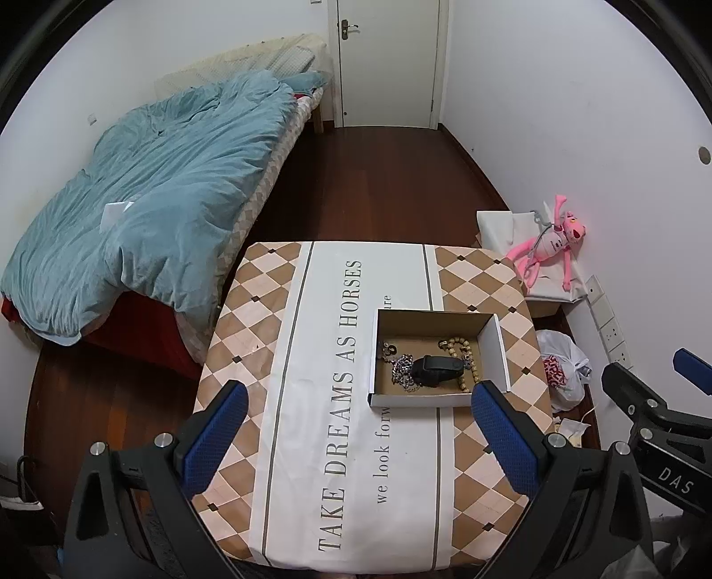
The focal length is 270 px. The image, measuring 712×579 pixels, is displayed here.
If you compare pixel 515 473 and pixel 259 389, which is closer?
pixel 515 473

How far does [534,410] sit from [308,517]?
362 millimetres

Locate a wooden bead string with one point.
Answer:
(463, 350)

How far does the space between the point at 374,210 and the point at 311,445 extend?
1.21 meters

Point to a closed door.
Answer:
(387, 63)

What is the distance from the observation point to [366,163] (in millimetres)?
1636

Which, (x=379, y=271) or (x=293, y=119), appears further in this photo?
(x=293, y=119)

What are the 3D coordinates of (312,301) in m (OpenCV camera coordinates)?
(-0.077, -0.003, 0.463)

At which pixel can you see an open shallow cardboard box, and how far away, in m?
[501,352], 0.325 m

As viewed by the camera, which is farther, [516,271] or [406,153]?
[406,153]

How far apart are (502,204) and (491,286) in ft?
3.61

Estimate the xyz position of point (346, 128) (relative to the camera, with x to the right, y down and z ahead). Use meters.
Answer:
(-0.097, -1.548, 2.069)

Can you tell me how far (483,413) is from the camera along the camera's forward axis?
0.10 metres

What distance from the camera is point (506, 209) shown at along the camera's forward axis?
49.31 inches

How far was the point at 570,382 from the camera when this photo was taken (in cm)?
61.3

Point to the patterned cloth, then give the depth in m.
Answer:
[312, 423], 0.345 m

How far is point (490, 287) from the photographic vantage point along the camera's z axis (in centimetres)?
47.5

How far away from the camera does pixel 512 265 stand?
50.8cm

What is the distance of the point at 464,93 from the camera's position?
1.40 meters

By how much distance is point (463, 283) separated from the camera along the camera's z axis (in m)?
0.48

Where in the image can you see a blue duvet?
(147, 192)

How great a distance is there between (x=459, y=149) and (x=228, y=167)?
1.80 meters

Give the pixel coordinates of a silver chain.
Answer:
(401, 370)
